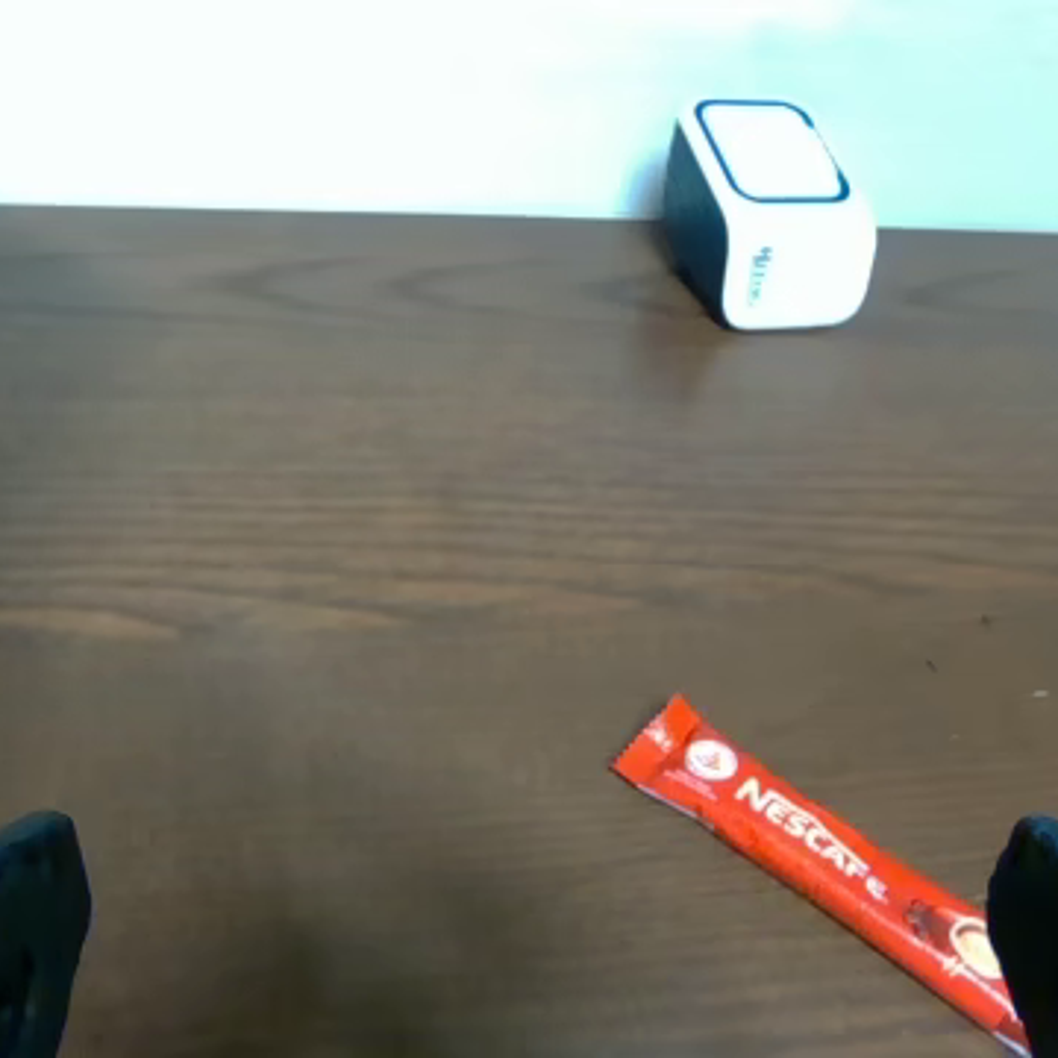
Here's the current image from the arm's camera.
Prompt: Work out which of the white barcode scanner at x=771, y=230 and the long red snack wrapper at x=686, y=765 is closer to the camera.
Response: the long red snack wrapper

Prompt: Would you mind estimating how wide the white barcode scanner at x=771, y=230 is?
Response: about 119 mm

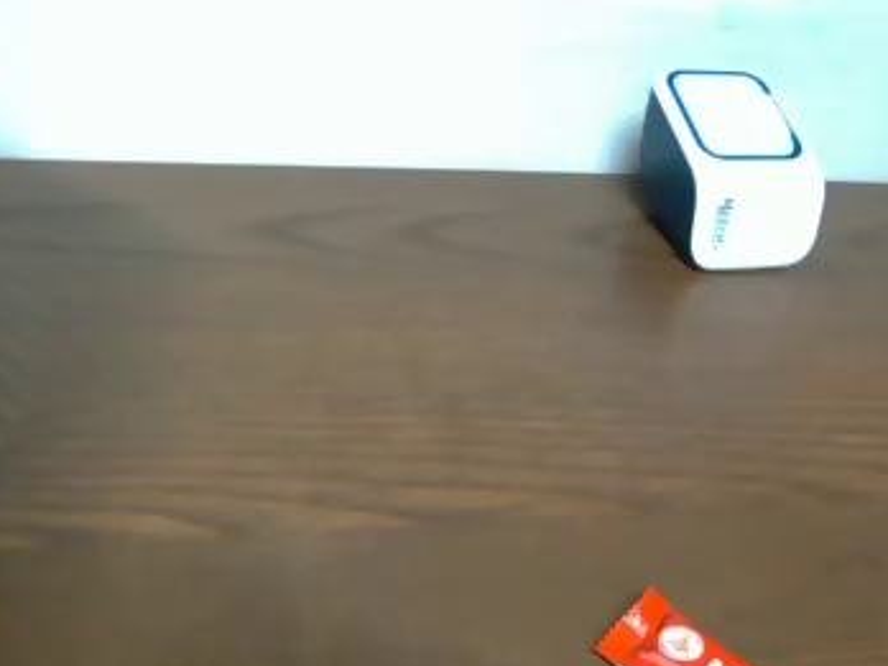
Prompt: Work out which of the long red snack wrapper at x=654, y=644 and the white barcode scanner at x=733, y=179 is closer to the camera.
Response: the long red snack wrapper

